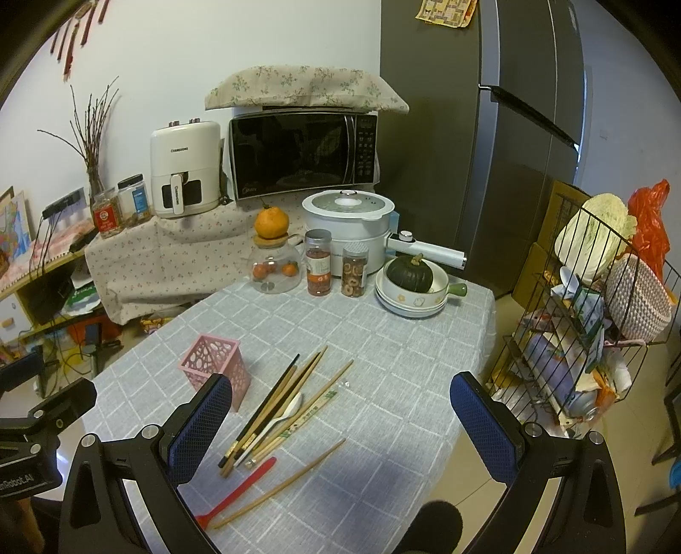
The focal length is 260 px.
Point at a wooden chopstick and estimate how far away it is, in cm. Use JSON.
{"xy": [289, 370], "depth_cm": 44.2}
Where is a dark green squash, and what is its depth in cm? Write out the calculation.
Position in the image: (410, 274)
Endpoints: (385, 273), (432, 273)
Span in pixels = 432 - 385 = 47 px
Actual span ~ 10.0 cm
Distance from the camera = focal length * actual span / span in pixels = 260 * 10.0 / 47 = 55.3 cm
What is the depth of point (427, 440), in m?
0.341
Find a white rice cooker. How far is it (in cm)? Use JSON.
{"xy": [356, 216], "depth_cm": 55.7}
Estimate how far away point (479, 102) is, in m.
0.504
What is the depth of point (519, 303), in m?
1.026
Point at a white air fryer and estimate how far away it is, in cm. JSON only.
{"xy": [185, 152], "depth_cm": 55.8}
